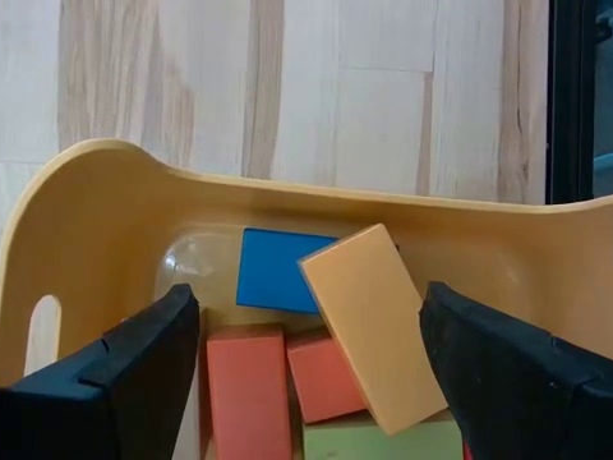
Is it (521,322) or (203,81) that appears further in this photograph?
(203,81)

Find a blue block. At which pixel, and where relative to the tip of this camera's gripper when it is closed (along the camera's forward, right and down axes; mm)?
[277, 267], offset (54, -12, -5)

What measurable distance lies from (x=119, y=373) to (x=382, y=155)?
166mm

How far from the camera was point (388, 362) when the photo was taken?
5.57 inches

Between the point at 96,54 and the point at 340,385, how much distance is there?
186mm

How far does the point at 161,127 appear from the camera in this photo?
0.626 ft

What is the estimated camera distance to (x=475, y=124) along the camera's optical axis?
8.14 inches

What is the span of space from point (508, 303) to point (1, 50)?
26.5cm

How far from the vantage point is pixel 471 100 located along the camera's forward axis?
0.207 m

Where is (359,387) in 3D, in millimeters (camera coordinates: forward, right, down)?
(143, 18, 54)

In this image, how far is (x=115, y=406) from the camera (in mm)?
59

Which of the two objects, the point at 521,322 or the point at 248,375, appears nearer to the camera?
the point at 521,322

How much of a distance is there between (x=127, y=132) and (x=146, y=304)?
0.081 meters

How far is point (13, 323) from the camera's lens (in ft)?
0.362

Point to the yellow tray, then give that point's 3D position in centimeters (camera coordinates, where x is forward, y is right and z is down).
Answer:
(88, 210), at (13.3, -7.3, -0.7)

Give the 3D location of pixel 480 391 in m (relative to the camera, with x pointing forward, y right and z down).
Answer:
(0.083, 0.034, 0.031)

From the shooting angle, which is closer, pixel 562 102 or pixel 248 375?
pixel 248 375

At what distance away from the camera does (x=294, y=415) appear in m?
0.176

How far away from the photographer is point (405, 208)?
0.158 meters
